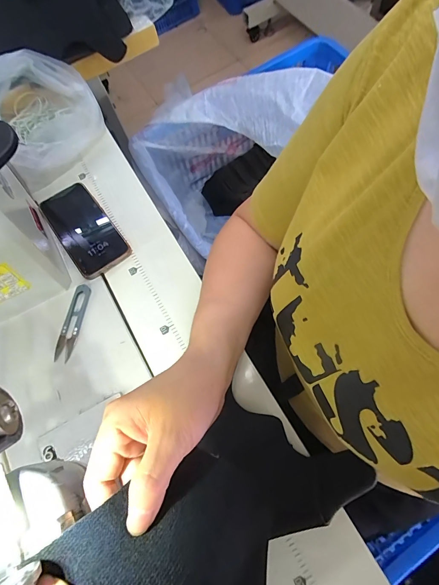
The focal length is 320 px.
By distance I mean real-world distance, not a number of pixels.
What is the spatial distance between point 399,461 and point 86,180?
0.529 meters

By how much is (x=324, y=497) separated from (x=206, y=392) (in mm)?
205

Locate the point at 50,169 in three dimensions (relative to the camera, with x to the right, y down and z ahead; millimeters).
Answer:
(-268, -197, 506)

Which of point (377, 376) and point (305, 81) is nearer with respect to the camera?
point (377, 376)

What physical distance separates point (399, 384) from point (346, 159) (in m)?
0.155

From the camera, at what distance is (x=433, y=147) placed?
94mm

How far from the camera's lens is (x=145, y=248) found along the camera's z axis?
0.464 meters

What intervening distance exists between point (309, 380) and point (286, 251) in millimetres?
109

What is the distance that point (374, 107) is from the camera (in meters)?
0.201

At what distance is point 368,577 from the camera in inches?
11.91

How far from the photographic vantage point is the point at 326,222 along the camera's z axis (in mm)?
232

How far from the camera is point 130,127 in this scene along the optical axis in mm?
1720

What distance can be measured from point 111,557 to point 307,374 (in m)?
0.176

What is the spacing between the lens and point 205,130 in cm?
83.4

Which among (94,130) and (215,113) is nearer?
(94,130)

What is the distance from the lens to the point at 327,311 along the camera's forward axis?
23.8 cm

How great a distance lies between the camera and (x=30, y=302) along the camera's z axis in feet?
1.353

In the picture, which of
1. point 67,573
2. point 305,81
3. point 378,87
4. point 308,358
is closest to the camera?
point 67,573

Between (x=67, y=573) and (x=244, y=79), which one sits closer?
(x=67, y=573)

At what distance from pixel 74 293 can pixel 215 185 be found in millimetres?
631

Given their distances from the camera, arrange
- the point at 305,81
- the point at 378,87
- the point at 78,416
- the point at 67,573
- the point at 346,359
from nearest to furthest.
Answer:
1. the point at 67,573
2. the point at 378,87
3. the point at 346,359
4. the point at 78,416
5. the point at 305,81

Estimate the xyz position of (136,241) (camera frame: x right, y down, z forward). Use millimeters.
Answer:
(-123, -76, 471)

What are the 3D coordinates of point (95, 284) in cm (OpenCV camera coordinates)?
(-17.2, -1.2, 44.1)
